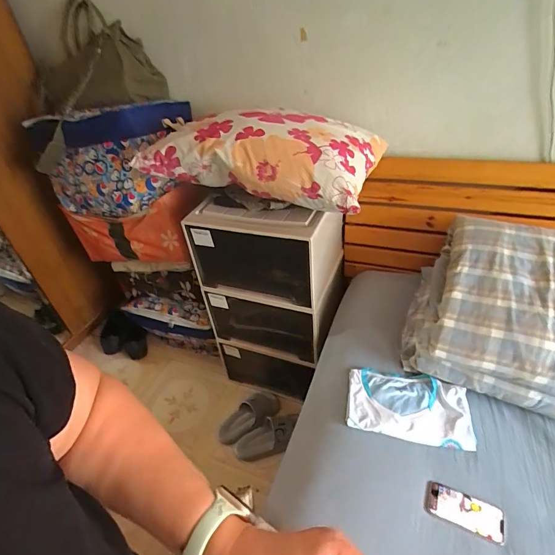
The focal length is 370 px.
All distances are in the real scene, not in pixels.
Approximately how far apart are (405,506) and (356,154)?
88.8cm

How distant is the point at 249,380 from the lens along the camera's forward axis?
1.584 m

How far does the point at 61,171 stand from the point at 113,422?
1.261 metres

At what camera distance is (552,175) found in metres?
1.129

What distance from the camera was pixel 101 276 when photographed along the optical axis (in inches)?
63.40

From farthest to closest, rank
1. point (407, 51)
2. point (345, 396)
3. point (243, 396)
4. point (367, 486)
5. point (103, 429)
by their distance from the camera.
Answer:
point (243, 396) > point (407, 51) > point (345, 396) > point (367, 486) > point (103, 429)

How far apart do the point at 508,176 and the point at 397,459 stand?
914 millimetres

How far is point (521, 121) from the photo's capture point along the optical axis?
3.913ft

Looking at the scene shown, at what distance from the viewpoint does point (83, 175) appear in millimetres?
1286

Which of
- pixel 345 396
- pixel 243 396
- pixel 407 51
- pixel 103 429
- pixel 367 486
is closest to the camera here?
pixel 103 429

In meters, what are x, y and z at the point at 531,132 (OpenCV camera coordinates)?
(0.827, -0.474, 1.200)

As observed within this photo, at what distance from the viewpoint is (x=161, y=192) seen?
1.282 meters

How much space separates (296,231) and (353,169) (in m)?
0.235

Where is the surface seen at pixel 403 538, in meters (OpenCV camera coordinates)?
(0.260, 0.537, 0.777)

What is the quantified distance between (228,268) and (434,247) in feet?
2.352

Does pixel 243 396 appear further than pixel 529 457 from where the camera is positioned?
Yes

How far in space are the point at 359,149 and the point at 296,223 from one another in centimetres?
28.7

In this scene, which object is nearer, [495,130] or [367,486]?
[367,486]

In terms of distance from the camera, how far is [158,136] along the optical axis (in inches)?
47.65

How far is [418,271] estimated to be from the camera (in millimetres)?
1310

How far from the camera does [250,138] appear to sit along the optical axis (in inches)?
38.15

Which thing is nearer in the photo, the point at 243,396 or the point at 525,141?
the point at 525,141

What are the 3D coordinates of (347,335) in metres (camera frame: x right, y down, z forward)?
(0.231, 0.189, 1.218)
